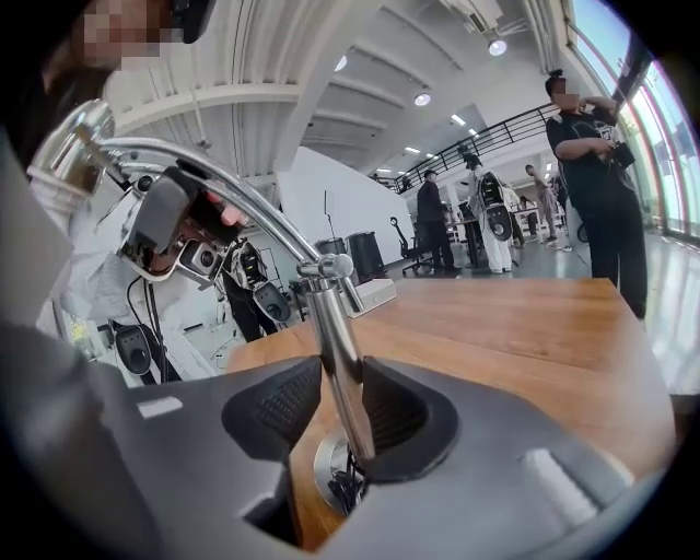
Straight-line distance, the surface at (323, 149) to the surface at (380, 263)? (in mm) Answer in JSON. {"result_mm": 5824}
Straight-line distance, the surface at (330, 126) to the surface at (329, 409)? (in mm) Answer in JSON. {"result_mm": 7562}
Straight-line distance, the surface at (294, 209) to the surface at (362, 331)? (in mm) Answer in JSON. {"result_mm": 2695}
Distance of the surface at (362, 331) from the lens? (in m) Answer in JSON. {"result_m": 0.523}
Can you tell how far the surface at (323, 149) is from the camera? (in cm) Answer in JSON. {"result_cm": 595.1}
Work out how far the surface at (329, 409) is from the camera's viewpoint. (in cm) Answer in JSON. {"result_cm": 26.1}
